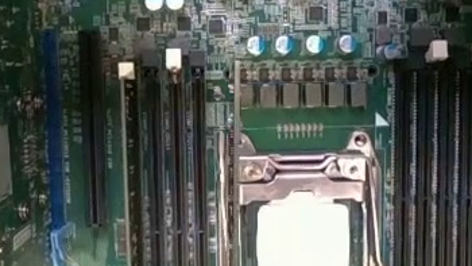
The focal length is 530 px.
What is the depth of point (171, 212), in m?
0.248
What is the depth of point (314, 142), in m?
0.248
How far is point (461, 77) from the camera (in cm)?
24.3
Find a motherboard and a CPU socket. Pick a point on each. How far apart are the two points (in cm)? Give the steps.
Motherboard: at (104, 122), depth ≈ 24.8 cm
CPU socket: at (308, 208), depth ≈ 24.5 cm
Offset in the image plane ≈ 10.2 cm
Depth offset = 24.8 - 24.5 = 0.3 cm
Straight-line distance = √(offset in the image plane² + depth offset²) = √(10.2² + 0.3²) = 10.2 cm
